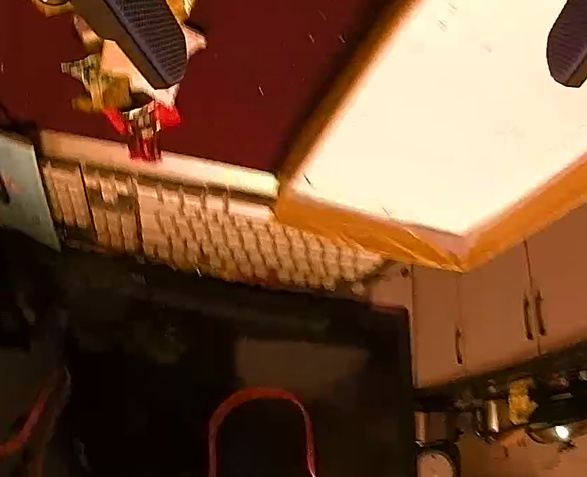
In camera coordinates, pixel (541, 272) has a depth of 111.2 cm.
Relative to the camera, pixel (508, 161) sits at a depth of 33.8 cm.
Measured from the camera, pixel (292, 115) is 33.9 cm away.
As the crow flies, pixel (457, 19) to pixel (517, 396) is 154.1 cm.
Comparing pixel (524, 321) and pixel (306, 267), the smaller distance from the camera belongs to pixel (306, 267).
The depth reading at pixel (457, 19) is 22.9 cm.
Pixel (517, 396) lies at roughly 137.6 cm from the camera.
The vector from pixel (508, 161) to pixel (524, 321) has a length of 100.6 cm.
